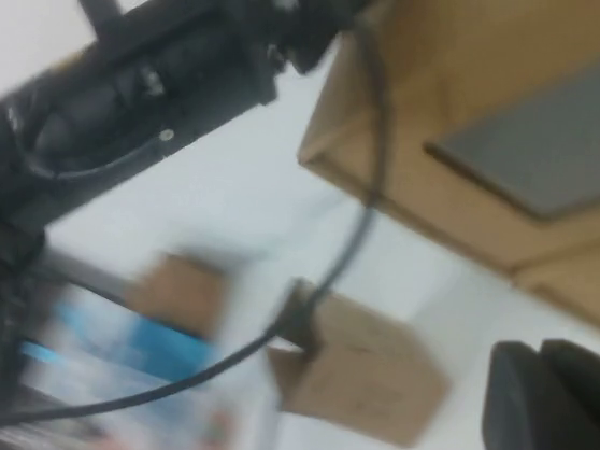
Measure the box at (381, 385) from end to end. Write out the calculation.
True span ≈ 16.5 cm
Edges: (285, 340), (435, 411)
Span in the image = √((435 − 285)² + (411 − 340)²) = 166 px
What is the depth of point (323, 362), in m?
0.57
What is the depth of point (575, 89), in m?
0.22
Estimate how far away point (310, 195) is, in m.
1.17
